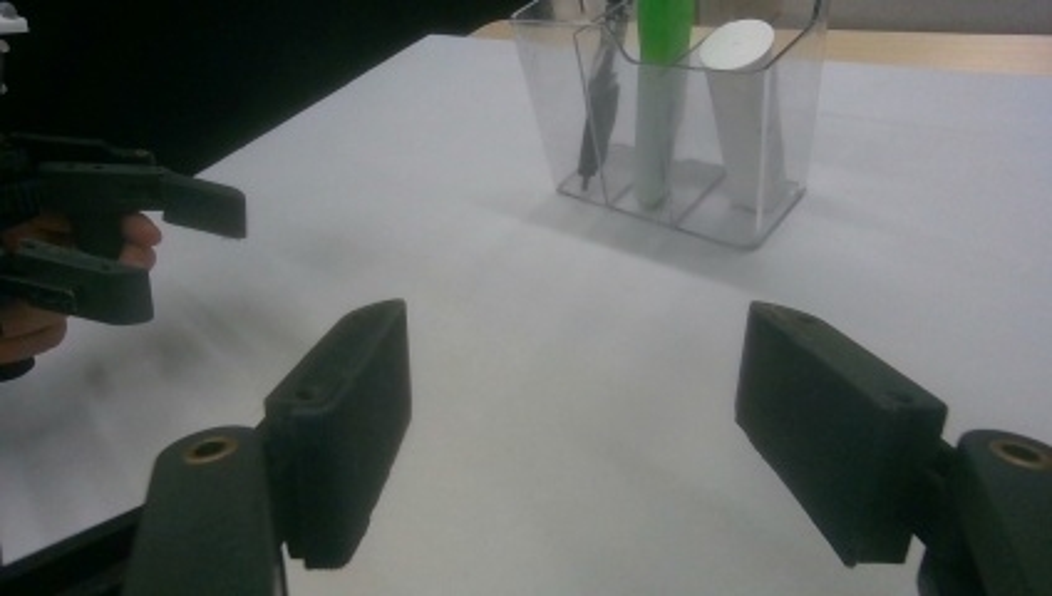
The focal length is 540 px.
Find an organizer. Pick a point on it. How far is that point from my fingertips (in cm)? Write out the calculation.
Where the fingertips would meet: pixel (567, 329), depth ≈ 11.2 cm
Organizer: pixel (678, 137), depth ≈ 23.3 cm
Forward = object depth − fingertip depth = 23.3 − 11.2 = 12.1 cm
Right of the fingertips ≈ 5.7 cm
Down from the fingertips ≈ -7.6 cm
Total distance = √(forward² + right² + down²) = √(12.1² + 5.7² + (-7.6)²) = 15.4 cm
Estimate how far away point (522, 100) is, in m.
0.430
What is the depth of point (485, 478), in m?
0.203
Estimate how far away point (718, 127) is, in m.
0.216
